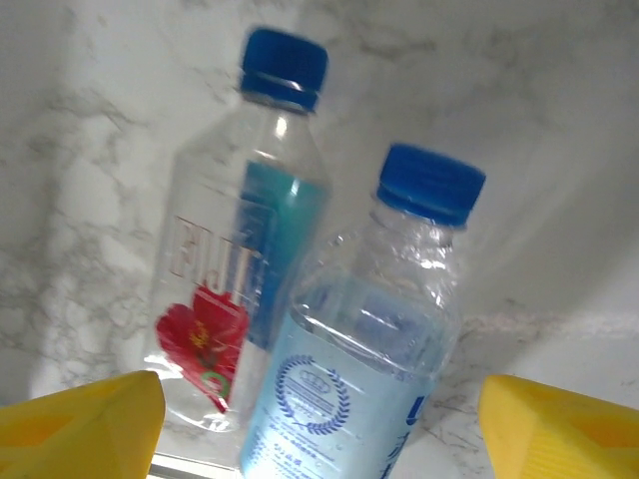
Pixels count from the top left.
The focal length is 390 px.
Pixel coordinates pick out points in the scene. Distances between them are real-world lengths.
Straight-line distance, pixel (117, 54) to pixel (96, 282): 14.0 cm.
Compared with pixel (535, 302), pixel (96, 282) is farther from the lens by 10.4 cm.
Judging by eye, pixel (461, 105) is 14.6 cm from the camera.
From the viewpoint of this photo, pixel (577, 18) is 12.7 cm away.
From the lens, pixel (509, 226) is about 14.8 cm away.
